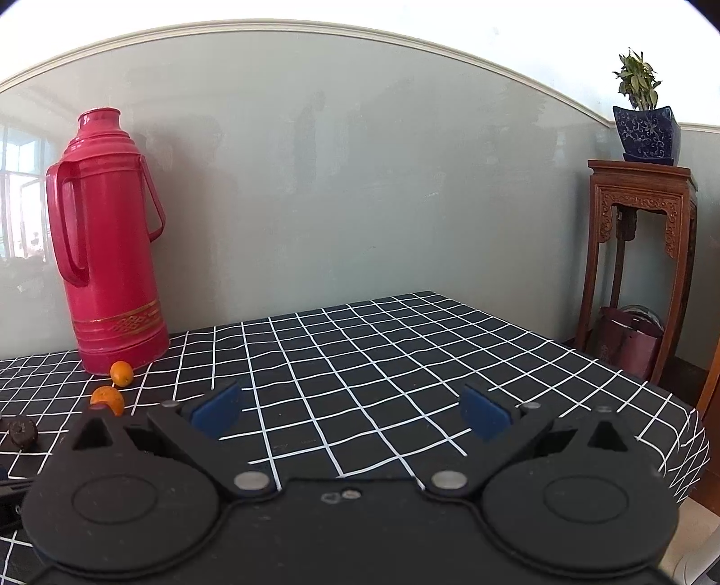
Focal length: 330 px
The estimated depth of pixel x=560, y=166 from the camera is 757 millimeters.
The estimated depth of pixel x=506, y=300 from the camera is 772 millimeters.
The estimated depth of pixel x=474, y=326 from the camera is 465 millimeters.
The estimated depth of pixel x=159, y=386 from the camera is 333 millimeters.
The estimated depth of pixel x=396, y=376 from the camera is 351 millimeters.
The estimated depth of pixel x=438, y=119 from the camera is 593 millimeters.
